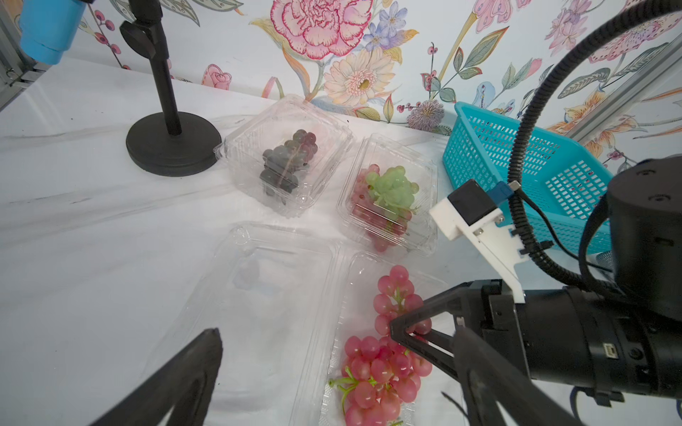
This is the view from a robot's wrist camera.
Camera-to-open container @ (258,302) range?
The depth is 25.1 centimeters.

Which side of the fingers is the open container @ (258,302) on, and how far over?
Best guess: 8.4 centimeters to the left.

